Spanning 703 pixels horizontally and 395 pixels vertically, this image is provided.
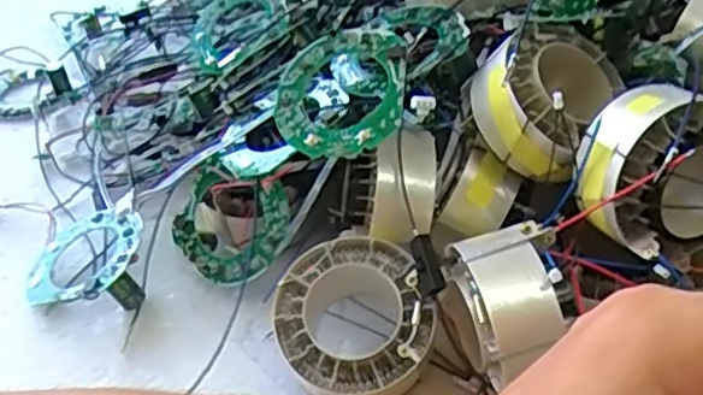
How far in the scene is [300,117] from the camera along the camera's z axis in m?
0.33

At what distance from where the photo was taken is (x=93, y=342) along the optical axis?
1.183ft

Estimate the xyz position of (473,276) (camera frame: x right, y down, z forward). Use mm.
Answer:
(47, 30, 287)

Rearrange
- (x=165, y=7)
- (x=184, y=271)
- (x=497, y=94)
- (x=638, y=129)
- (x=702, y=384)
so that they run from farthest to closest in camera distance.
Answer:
(x=165, y=7) > (x=184, y=271) > (x=497, y=94) > (x=638, y=129) > (x=702, y=384)

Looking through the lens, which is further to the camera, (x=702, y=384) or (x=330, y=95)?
(x=330, y=95)

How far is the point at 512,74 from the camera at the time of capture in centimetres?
30.8

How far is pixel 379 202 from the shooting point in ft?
1.09

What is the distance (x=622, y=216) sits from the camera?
0.957 feet

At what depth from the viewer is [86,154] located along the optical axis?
0.47 metres

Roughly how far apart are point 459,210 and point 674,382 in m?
0.19

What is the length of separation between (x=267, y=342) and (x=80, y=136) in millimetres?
214

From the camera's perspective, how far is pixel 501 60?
1.022 feet

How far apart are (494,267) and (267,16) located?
0.25 meters

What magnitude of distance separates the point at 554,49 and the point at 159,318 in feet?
0.74

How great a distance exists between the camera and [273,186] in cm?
36.4

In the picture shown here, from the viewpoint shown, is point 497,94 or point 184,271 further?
point 184,271

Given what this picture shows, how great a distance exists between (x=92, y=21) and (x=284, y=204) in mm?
322

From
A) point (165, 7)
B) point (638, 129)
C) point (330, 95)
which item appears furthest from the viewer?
point (165, 7)

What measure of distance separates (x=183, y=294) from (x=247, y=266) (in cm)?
4.2

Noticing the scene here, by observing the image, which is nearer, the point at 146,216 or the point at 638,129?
the point at 638,129

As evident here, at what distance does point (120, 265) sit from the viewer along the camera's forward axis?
0.36m

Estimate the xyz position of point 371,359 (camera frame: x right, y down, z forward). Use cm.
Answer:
(0.8, 6.5, 29.8)

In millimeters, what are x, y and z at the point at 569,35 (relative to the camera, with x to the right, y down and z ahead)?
(97, -72, 331)
